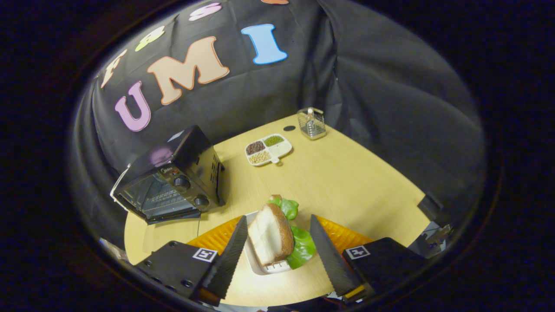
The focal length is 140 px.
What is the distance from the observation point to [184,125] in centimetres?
58.3

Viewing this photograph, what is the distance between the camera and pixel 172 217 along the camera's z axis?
0.28 m

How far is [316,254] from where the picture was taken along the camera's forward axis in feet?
0.60

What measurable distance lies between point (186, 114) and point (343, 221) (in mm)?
779

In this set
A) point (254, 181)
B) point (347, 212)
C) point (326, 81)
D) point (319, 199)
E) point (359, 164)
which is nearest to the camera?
point (347, 212)

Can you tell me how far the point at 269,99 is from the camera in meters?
0.65

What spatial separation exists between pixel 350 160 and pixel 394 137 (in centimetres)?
49.4

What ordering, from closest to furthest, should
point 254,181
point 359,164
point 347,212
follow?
point 347,212 → point 359,164 → point 254,181

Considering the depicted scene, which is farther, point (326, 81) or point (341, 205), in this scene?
point (326, 81)

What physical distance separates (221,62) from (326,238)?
2.465 feet

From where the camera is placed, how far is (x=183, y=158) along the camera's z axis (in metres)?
0.24

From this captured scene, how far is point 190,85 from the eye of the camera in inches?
18.30

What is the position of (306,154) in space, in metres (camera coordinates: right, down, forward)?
(0.080, -0.024, 0.439)

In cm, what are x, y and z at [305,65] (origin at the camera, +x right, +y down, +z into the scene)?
(12.6, -57.7, 56.9)

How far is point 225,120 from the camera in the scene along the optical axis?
2.115ft

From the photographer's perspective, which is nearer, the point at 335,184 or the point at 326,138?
the point at 335,184

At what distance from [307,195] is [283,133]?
1.212 ft

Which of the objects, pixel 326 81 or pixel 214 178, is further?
pixel 326 81

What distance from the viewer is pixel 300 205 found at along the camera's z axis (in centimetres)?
28.5

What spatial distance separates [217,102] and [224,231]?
0.66m

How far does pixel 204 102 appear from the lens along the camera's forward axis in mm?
552

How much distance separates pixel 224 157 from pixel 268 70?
0.51 meters

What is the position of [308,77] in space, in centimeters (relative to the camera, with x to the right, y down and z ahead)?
(14.8, -51.8, 62.3)
